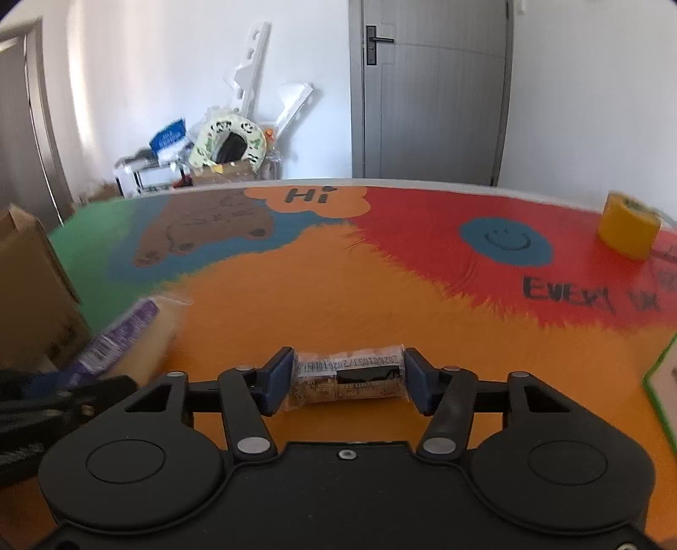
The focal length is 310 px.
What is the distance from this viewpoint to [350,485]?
4.7cm

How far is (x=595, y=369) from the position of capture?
14.7 centimetres

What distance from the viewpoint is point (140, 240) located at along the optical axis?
11.43 inches

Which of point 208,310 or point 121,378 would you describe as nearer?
point 121,378

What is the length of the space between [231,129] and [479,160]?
1333 millimetres

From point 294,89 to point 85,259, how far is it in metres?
1.49

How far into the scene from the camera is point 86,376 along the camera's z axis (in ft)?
0.34

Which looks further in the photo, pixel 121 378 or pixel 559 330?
pixel 559 330

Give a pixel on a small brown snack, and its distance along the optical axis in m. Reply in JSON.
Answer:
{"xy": [348, 376], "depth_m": 0.125}

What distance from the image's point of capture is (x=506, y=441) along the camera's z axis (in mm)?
53

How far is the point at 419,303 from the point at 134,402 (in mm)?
175

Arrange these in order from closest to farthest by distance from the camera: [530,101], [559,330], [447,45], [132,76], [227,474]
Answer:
[227,474]
[559,330]
[530,101]
[447,45]
[132,76]

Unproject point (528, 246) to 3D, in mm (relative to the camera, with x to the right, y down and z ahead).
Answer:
(168, -30, 258)

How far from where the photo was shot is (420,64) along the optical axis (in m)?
1.32

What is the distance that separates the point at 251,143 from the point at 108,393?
1498 mm

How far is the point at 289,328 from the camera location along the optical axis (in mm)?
190

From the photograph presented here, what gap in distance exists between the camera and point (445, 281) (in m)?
0.22

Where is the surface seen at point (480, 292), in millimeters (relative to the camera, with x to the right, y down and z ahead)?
(95, 9, 210)
